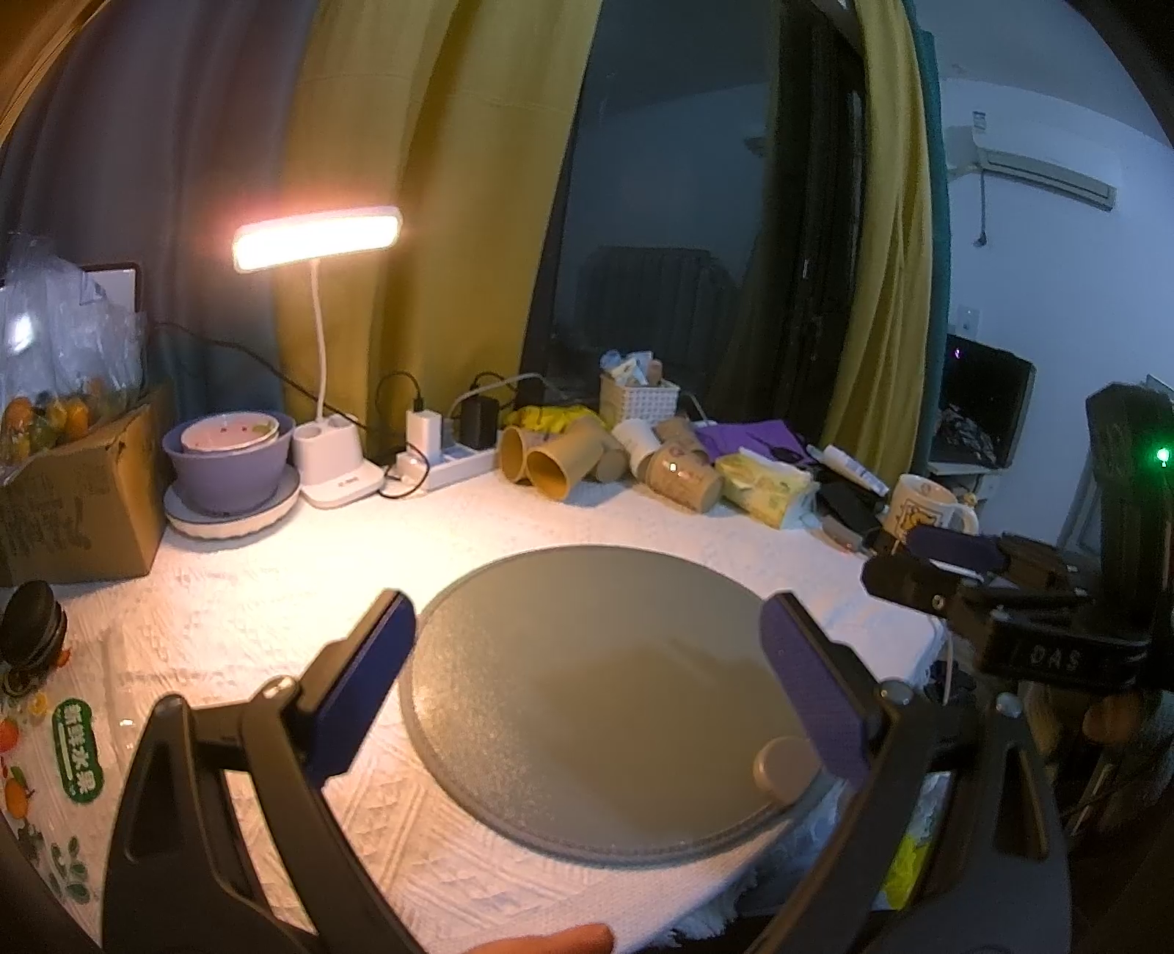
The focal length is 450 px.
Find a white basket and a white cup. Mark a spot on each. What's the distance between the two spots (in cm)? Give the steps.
White basket: at (654, 405), depth ≈ 66.3 cm
White cup: at (919, 501), depth ≈ 46.1 cm
Offset across the image ≈ 35.6 cm
Depth offset = 66.3 - 46.1 = 20.2 cm
Distance = √(offset across the image² + depth offset²) = √(35.6² + 20.2²) = 40.9 cm
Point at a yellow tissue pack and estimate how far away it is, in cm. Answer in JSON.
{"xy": [764, 488], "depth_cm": 52.3}
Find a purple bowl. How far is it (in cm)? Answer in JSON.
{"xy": [218, 481], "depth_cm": 32.9}
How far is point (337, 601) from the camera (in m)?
0.31
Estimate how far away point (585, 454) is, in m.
0.54
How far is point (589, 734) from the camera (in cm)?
24.1
